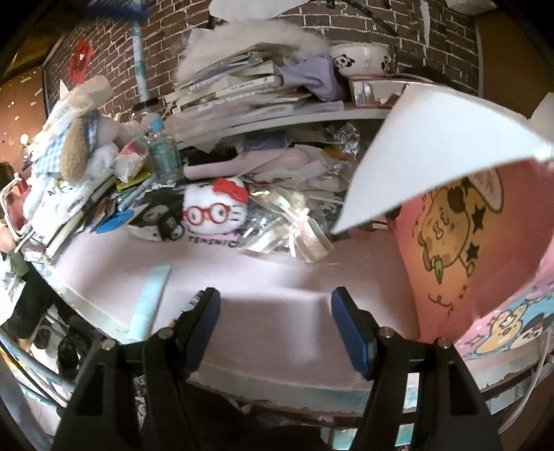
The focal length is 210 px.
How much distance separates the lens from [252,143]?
0.337m

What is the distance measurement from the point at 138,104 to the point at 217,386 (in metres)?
0.696

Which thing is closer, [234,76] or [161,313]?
[161,313]

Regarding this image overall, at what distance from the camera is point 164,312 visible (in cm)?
14.0

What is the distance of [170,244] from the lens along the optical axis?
0.670 feet

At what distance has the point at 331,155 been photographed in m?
0.302

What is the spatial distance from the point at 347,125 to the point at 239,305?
0.859ft

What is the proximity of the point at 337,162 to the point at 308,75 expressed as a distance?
168mm

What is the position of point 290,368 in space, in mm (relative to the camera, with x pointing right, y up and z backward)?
(8, -79, -107)

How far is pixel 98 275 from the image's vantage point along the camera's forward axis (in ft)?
0.571

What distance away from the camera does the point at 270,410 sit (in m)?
0.091

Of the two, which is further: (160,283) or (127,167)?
(127,167)

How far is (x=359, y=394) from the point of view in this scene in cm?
8.9

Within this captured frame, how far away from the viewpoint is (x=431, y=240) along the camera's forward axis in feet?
0.358

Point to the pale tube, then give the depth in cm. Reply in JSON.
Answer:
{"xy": [149, 302], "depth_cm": 13.9}

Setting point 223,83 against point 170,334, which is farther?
point 223,83

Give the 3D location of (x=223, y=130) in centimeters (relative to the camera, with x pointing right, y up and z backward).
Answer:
(-8.7, 17.0, -30.9)

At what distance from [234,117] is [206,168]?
3.76 inches
